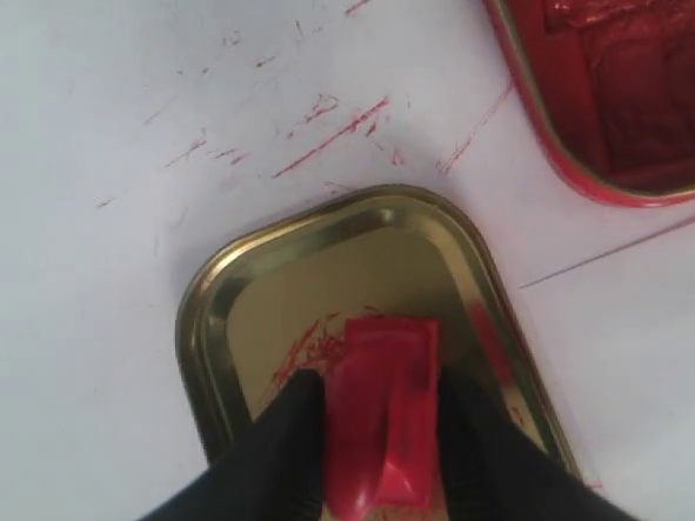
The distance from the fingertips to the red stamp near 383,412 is 1.2cm.
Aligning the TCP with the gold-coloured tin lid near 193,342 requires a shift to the left.
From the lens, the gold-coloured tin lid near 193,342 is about 16.0cm away.
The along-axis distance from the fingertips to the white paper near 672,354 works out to 2.7cm.
